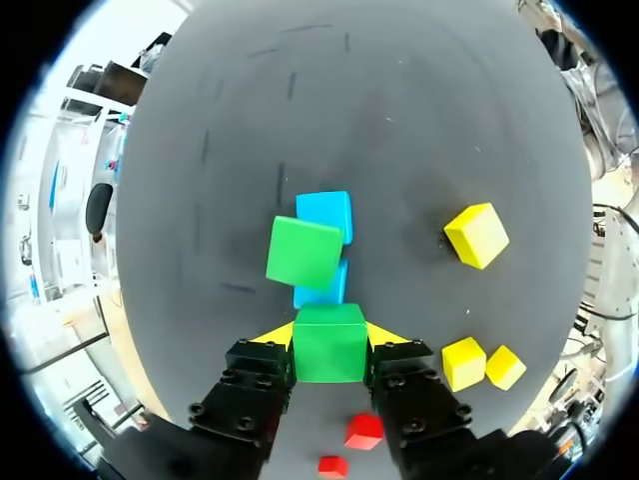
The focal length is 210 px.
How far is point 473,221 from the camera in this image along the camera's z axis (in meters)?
0.104

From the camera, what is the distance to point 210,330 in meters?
0.177

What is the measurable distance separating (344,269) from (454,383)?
128 mm

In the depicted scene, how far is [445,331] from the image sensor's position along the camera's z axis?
14.3 cm

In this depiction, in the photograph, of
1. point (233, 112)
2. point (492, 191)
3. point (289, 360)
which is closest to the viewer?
point (289, 360)

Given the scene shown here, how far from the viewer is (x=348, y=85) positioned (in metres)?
0.135

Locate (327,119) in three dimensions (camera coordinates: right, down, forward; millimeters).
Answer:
(-1, -95, 140)

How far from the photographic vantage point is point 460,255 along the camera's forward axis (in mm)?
130

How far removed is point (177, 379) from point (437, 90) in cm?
46.7

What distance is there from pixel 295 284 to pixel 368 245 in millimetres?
70

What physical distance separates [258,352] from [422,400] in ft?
0.191

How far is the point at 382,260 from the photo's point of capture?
0.476 feet

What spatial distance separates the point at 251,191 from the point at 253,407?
0.147m

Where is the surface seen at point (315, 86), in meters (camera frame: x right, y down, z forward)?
(-0.012, -0.131, 0.139)

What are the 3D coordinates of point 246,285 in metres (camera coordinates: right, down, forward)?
(-0.069, 0.034, 0.164)

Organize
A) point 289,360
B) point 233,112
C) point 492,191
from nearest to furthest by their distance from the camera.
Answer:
point 289,360, point 492,191, point 233,112

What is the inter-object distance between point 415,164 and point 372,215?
1.96 inches

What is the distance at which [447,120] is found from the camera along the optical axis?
0.412ft

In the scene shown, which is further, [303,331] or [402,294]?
[402,294]

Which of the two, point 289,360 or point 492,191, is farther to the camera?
point 492,191

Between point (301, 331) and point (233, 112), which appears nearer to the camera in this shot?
point (301, 331)

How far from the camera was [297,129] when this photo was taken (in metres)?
0.145

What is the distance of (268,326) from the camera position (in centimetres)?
16.5
